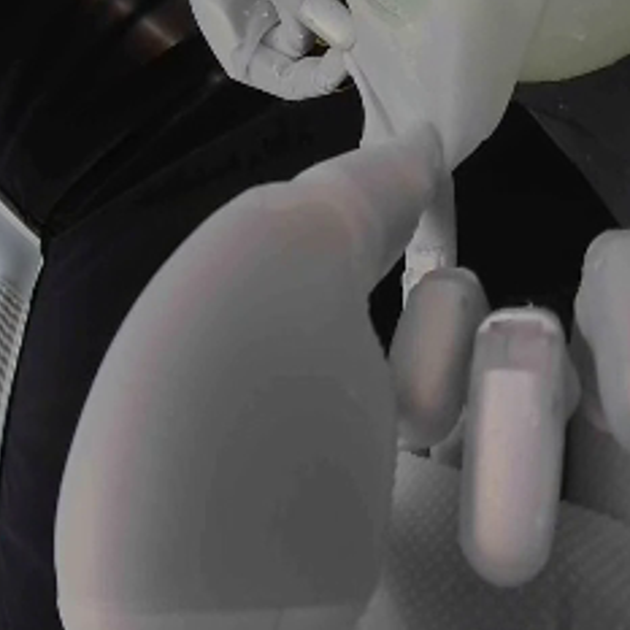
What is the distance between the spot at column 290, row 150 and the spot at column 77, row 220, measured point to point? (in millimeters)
approximately 942 mm
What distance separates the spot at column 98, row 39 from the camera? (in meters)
approximately 0.882 m
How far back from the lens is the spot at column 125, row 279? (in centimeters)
approximately 97.0 cm
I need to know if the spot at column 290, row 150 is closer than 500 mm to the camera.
no
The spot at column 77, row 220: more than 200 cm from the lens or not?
no
